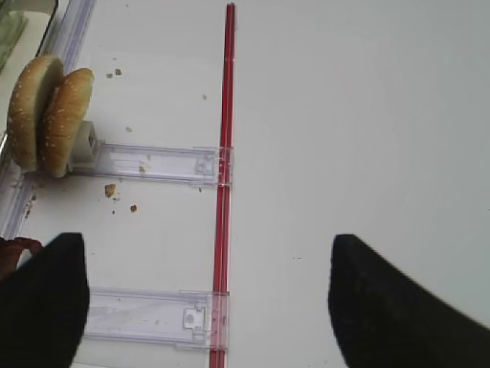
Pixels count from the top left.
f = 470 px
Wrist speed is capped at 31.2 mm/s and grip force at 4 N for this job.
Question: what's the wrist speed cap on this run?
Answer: 31.2 mm/s

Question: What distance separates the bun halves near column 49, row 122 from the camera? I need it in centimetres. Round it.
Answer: 34 centimeters.

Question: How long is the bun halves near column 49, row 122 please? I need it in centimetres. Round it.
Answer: 8 centimeters.

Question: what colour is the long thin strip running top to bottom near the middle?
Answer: The strip is red.

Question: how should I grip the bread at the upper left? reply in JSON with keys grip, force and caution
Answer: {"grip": "pinch across the sides", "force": "light", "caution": "soft bread, squashes and sheds crumbs easily"}

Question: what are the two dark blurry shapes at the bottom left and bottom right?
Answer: the gripper's fingers

